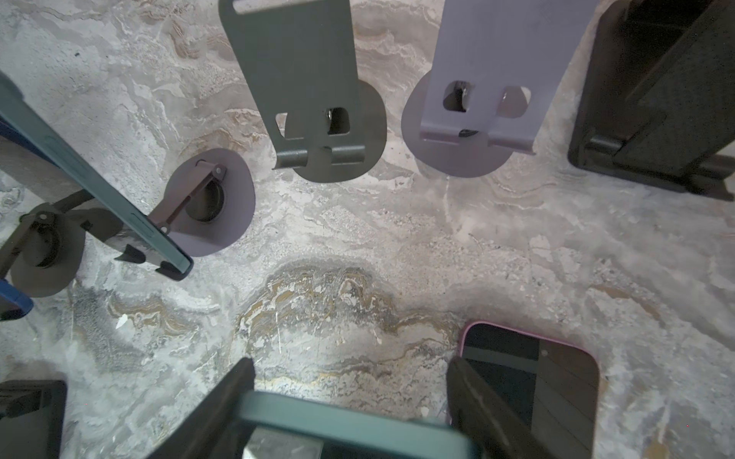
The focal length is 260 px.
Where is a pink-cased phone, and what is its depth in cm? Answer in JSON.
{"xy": [557, 378], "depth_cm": 14.6}
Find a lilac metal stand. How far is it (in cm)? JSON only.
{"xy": [489, 59], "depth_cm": 12.2}
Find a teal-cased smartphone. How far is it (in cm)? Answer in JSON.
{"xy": [349, 423], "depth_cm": 6.5}
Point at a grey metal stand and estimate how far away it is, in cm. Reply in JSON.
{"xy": [302, 79], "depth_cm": 13.1}
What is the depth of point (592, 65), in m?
0.18
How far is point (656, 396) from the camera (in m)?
0.14
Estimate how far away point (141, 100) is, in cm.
24.9
